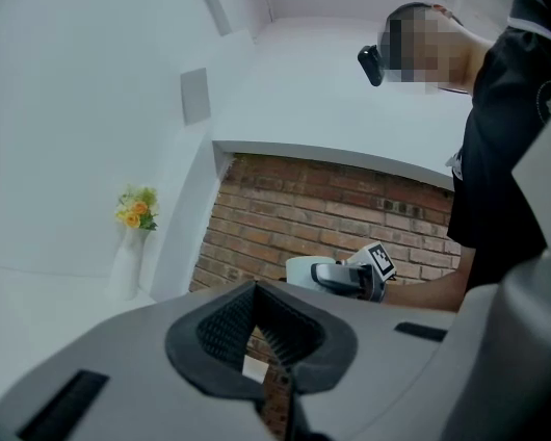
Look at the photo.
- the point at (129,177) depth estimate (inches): 15.2
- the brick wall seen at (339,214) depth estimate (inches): 22.8
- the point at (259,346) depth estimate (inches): 20.0
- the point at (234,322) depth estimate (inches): 3.2
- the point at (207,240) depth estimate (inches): 24.8
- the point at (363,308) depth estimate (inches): 2.8
